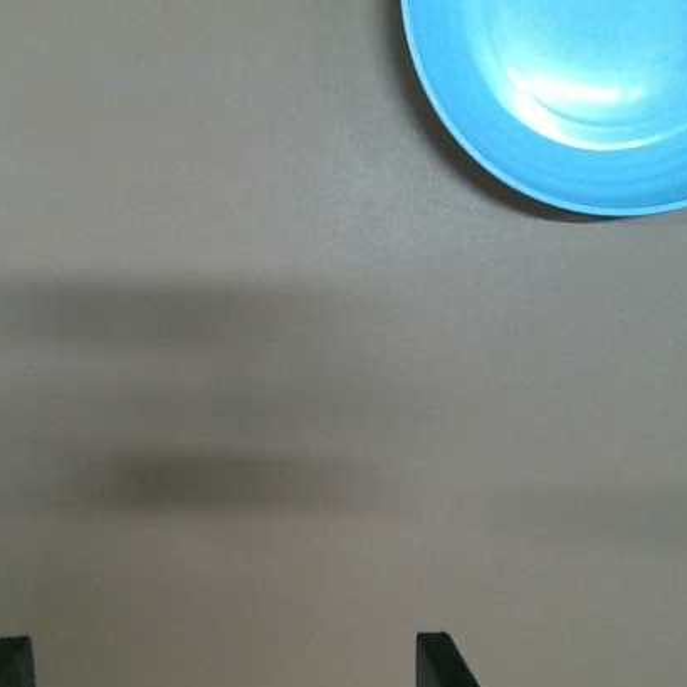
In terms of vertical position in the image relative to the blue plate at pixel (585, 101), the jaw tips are further down.
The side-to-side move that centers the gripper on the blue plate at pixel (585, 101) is 0.151 m right.
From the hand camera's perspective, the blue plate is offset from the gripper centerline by 0.178 m up.
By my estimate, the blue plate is 0.282 m from the camera.
